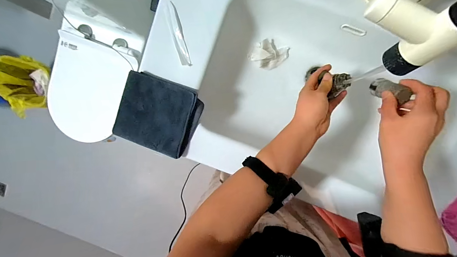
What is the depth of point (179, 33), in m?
0.418
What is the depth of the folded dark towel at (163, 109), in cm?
42.9
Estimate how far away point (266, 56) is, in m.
0.494
